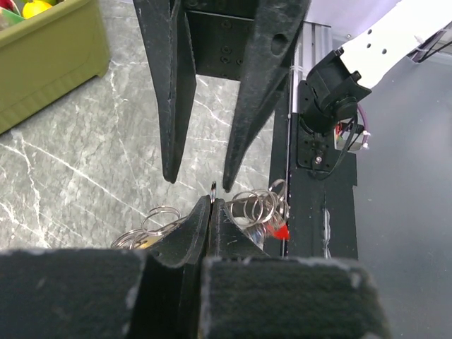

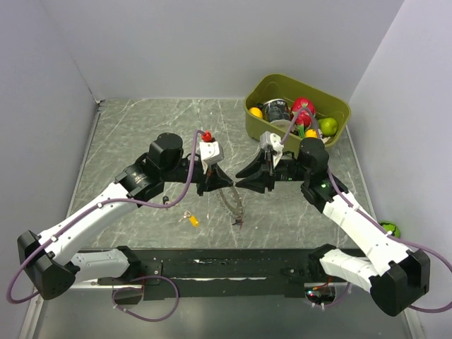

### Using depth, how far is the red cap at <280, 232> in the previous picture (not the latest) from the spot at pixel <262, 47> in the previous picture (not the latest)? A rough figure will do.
A straight line from the red cap at <280, 232> in the previous picture (not the latest) to the spot at pixel <262, 47> in the previous picture (not the latest) would be 350 mm long.

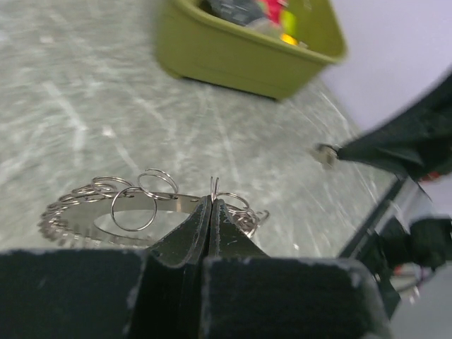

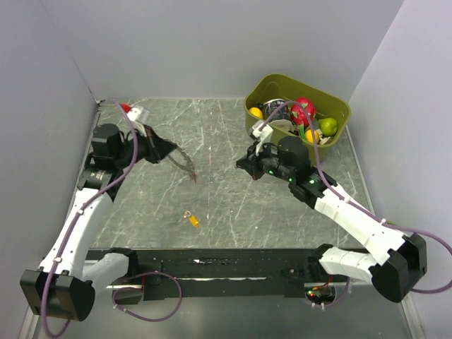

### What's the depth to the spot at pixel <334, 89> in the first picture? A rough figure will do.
The spot at pixel <334, 89> in the first picture sits 399 mm from the camera.

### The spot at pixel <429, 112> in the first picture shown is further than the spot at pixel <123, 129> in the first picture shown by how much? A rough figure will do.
The camera's distance to the spot at pixel <429, 112> in the first picture shown is greater than its distance to the spot at pixel <123, 129> in the first picture shown by 104 mm.

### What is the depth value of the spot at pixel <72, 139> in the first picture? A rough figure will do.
The spot at pixel <72, 139> in the first picture appears at a camera distance of 462 mm.

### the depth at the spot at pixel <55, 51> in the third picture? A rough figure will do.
The depth of the spot at pixel <55, 51> in the third picture is 461 mm.

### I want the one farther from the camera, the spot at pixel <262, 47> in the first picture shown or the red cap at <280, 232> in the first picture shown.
Of the spot at pixel <262, 47> in the first picture shown and the red cap at <280, 232> in the first picture shown, the more remote from the camera is the red cap at <280, 232> in the first picture shown.

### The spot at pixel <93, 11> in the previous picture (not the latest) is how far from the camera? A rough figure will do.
The camera's distance to the spot at pixel <93, 11> in the previous picture (not the latest) comes out to 528 mm.

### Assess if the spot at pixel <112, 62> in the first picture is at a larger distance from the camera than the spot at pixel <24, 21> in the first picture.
yes

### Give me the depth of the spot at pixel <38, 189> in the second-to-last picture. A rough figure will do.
The spot at pixel <38, 189> in the second-to-last picture appears at a camera distance of 369 mm.

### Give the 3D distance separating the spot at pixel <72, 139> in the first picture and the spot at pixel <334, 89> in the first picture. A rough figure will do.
The estimated distance from the spot at pixel <334, 89> in the first picture to the spot at pixel <72, 139> in the first picture is 425 mm.

